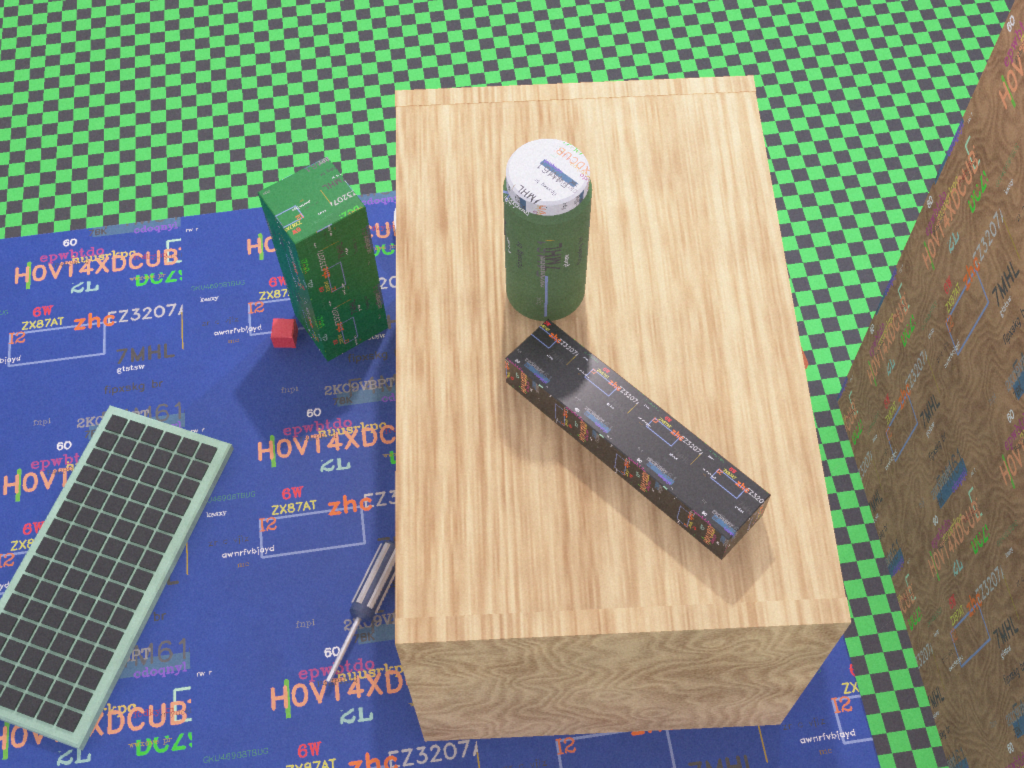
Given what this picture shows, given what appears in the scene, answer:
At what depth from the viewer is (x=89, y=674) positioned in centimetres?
109.6

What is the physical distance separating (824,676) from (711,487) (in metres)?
0.341

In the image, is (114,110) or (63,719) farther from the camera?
(114,110)

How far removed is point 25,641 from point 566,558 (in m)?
0.535

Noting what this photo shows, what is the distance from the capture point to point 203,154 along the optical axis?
2.248 metres

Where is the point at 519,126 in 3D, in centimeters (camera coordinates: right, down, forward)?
(0.6, -21.4, 105.4)

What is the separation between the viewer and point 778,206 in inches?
85.72

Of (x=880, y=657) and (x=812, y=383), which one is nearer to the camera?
(x=880, y=657)

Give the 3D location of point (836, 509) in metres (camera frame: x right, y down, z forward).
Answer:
(0.487, 0.188, 1.905)

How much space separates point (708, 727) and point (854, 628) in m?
0.803

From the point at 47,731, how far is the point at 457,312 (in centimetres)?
50.8

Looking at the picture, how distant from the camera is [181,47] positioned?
2.371 metres

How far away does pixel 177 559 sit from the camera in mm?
1160

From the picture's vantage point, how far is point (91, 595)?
113.4 centimetres

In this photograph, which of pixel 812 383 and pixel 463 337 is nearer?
pixel 463 337

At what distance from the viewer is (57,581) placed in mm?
1138

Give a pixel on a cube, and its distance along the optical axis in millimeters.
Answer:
[284, 333], 1254 millimeters

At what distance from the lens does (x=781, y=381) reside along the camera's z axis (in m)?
0.934
